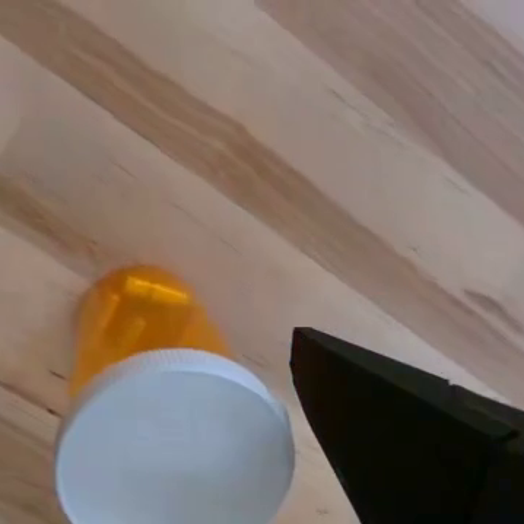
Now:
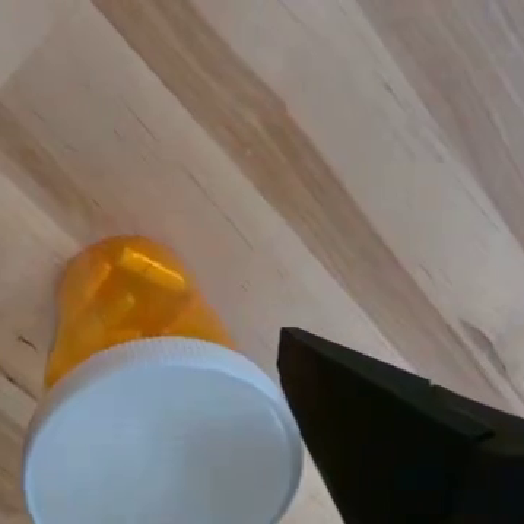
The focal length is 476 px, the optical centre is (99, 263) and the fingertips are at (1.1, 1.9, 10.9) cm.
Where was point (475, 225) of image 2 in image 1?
[452, 198]
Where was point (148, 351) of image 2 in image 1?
[149, 361]
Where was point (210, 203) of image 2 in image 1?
[197, 224]
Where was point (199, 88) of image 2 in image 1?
[165, 129]
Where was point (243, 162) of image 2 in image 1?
[218, 184]
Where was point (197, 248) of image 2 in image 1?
[194, 266]
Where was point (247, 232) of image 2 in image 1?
[236, 244]
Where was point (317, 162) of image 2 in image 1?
[286, 170]
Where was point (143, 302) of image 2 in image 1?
[153, 323]
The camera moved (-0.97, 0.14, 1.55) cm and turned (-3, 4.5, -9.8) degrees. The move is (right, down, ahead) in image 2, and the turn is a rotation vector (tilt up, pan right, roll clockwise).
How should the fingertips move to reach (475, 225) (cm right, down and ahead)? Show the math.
Match in image 1: (452, 198)
Lens distortion: small
Without the rotation = (452, 198) rotated by (3, -4.5, 9.8) degrees = (406, 232)
Disparity in x = 406 - 475 = -69 px
Pixels from centre = 406 - 99 = 307 px
Depth = (focal length * move right - pixels from centre * move ahead) / disparity = (476 * (-0.97) - 307 * 1.55) / (-69) = (-461.72 - 475.85) / (-69) = -937.57 / (-69) = 13.6 cm
Right of the camera ~ 10.9 cm
Down from the camera ~ -1.1 cm
From the fingertips = (right, down, depth) - fingertips = (10.9, -1.1, 13.6) - (1.1, 1.9, 10.9) = (9.8, -3.0, 2.7) cm
Would closing now pinch that exact spot? no
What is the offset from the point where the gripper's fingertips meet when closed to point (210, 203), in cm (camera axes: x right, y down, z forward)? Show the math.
Match in image 1: (197, 224)
Lens distortion: small
Without the rotation = (197, 224) rotated by (3, -4.5, 9.8) degrees = (166, 214)
Disparity in x = 166 - 210 = -44 px
Pixels from centre = 166 - 99 = 67 px
Depth = (focal length * move right - pixels from centre * move ahead) / disparity = (476 * (-0.97) - 67 * 1.55) / (-44) = (-461.72 - 103.85) / (-44) = -565.57 / (-44) = 12.9 cm
Right of the camera = (x - centre x) * depth / focal length = (210 - 99) * 12.9 / 476 = 3.0 cm
Down from the camera = (y - centre y) * depth / focal length = (203 - 263) * 12.9 / 476 = -1.6 cm
From the fingertips = (right, down, depth) - fingertips = (3.0, -1.6, 12.9) - (1.1, 1.9, 10.9) = (1.9, -3.5, 2.0) cm
Would closing now pinch that exact spot? no
